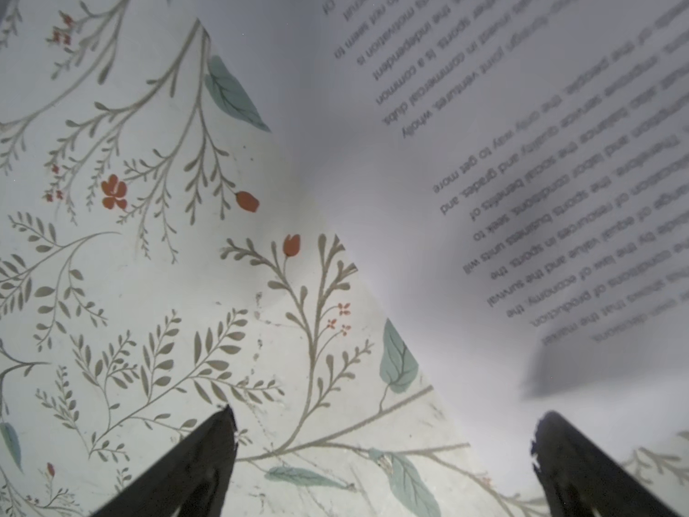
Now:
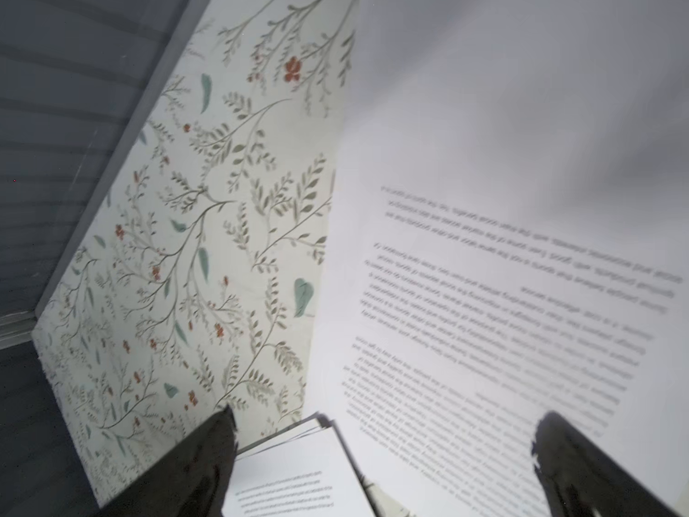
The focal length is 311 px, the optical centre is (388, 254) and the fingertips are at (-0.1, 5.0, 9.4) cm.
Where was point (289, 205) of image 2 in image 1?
[134, 374]
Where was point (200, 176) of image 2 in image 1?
out of view
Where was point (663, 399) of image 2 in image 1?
out of view
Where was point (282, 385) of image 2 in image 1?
out of view
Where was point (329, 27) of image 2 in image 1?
[162, 142]
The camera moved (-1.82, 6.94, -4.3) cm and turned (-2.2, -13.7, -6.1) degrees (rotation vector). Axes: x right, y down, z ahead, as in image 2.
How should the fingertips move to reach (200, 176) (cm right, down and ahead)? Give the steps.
Match in image 1: out of view, so can't triangulate
Depth ≈ 26.3 cm
Right of the camera ≈ -15.9 cm
Down from the camera ≈ -6.2 cm
From the fingertips = (right, down, depth) − fingertips = (-15.9, -6.2, 26.3) − (-0.1, 5.0, 9.4) = (-15.8, -11.2, 16.9) cm
If I closed now, would that point be between the fingertips? no
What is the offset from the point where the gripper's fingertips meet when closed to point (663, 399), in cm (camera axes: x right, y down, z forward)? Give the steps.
Match in image 1: out of view, so can't triangulate
Depth ≈ 13.4 cm
Right of the camera ≈ 11.9 cm
Down from the camera ≈ 5.9 cm
From the fingertips = (right, down, depth) − fingertips = (11.9, 5.9, 13.4) − (-0.1, 5.0, 9.4) = (12.0, 0.9, 4.0) cm
If I closed now, would that point be between the fingertips? no
